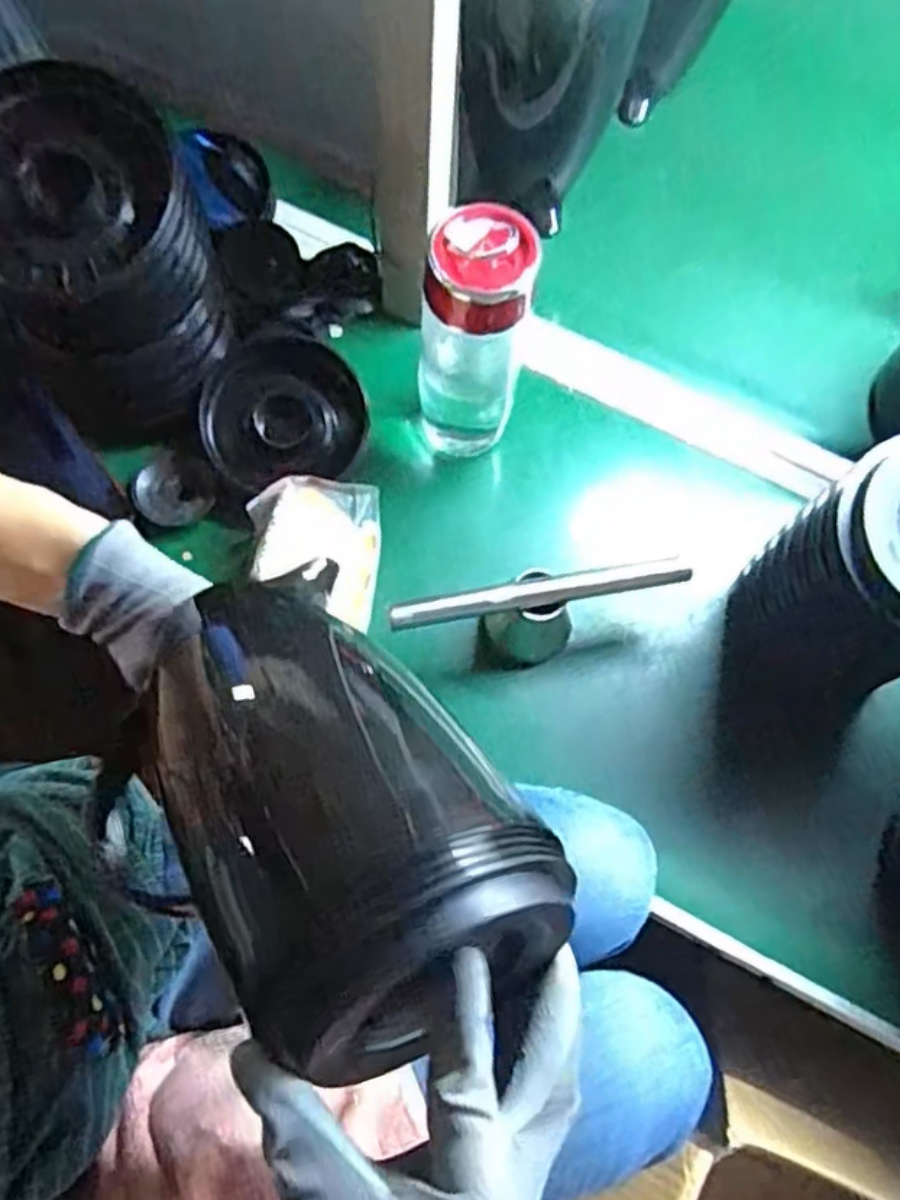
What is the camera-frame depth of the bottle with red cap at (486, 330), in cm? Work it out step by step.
Edge pixels: (494, 203), (449, 457)
True size parallel to the image plane ≈ 17.4 cm
Size in pixels = √((494 − 449)² + (457 − 203)²) = 258 px
Focal length ≈ 860 px
Depth = focal length × true size ÷ size in pixels = 860 × 17.4 ÷ 258 = 58.0 cm
